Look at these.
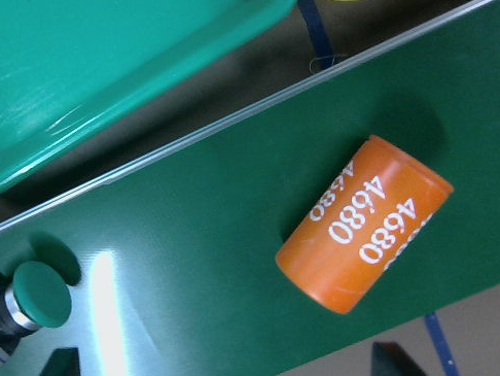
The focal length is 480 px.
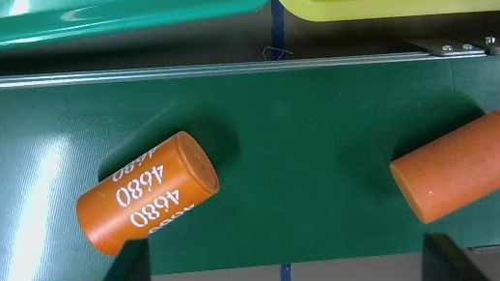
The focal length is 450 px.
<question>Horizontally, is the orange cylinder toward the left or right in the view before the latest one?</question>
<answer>right</answer>
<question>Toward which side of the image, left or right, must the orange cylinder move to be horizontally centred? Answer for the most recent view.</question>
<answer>right</answer>
